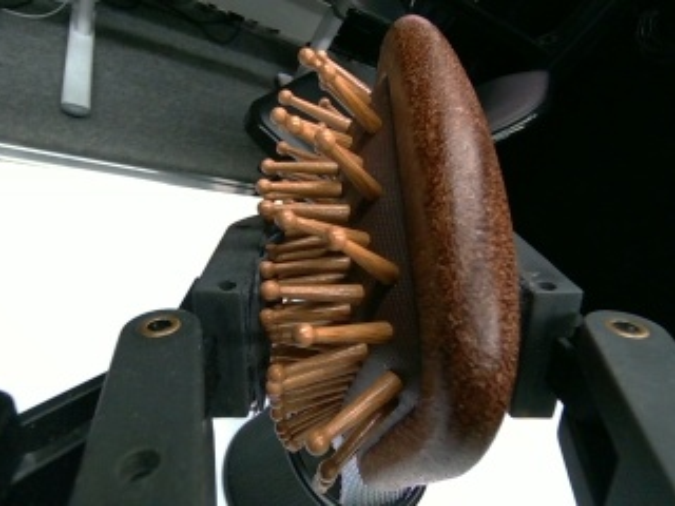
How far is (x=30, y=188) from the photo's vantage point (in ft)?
1.137

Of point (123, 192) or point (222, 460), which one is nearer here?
point (222, 460)

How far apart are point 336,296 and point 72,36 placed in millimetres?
1583

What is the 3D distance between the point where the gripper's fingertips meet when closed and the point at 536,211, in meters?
1.322

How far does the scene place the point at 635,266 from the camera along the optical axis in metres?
1.095

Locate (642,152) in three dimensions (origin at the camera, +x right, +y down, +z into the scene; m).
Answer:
(0.722, -0.237, 1.081)

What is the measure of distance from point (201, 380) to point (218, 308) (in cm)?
1.9

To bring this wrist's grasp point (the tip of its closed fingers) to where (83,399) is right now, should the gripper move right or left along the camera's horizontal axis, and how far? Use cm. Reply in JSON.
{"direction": "left", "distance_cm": 4.9}

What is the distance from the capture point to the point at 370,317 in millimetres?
86

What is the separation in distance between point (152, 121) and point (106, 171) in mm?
268

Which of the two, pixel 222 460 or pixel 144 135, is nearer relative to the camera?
pixel 222 460

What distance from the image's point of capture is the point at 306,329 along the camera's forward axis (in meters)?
0.080

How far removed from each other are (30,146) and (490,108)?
1.044 meters

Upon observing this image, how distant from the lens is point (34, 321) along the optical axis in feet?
0.910

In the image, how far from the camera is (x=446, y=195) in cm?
7.0

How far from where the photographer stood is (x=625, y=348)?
0.230ft

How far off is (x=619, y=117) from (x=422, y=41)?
4.157 ft

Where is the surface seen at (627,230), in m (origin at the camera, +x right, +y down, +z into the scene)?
(0.706, -0.054, 1.112)

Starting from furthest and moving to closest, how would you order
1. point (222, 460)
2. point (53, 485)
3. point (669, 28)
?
1. point (669, 28)
2. point (222, 460)
3. point (53, 485)

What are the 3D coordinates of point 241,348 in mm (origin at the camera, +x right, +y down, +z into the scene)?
(-17, 17, 82)

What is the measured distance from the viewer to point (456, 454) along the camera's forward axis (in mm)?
69

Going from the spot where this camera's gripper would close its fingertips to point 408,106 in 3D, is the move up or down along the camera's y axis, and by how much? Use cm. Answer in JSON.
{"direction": "up", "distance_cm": 2.8}

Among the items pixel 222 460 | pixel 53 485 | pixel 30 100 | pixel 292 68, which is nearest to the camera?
pixel 53 485

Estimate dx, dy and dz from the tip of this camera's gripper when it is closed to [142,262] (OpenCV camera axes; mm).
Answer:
(-155, 5, 230)

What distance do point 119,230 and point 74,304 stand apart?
84 mm

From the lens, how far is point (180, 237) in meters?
0.388

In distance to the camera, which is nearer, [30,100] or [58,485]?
[58,485]
